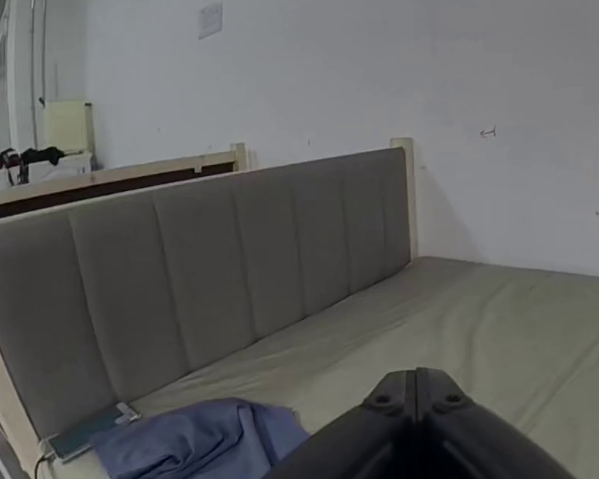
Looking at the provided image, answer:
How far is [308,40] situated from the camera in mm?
1486

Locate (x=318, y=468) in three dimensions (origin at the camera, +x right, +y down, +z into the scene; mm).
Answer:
(1, 43, 74)

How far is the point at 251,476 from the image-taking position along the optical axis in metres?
0.53

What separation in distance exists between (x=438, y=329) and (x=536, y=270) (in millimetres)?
424

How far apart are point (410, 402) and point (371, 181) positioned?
107.2 cm

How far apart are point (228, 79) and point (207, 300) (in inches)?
53.79

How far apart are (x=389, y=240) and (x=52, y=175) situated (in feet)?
9.67

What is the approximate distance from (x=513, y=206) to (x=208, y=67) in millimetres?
1591

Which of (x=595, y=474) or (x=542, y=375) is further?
(x=542, y=375)

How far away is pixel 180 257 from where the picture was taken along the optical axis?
0.78 metres

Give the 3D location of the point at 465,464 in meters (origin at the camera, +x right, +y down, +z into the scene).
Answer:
(0.029, 0.044, 0.070)

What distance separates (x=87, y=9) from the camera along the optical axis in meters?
3.36

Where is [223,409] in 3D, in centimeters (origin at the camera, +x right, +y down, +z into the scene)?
(-12.8, 26.4, 64.2)

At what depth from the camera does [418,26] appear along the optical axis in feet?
3.77

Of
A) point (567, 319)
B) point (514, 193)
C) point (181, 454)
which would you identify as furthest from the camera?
point (514, 193)

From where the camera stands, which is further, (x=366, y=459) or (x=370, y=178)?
(x=370, y=178)

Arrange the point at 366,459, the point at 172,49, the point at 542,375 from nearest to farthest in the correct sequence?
the point at 366,459 < the point at 542,375 < the point at 172,49

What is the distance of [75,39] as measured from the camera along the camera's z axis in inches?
144.42

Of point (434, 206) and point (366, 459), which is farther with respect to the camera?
point (434, 206)

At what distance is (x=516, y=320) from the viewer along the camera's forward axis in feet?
2.67

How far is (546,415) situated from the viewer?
519 mm

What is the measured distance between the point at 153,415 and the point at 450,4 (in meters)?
1.25

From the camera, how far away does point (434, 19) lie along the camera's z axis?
3.617 feet
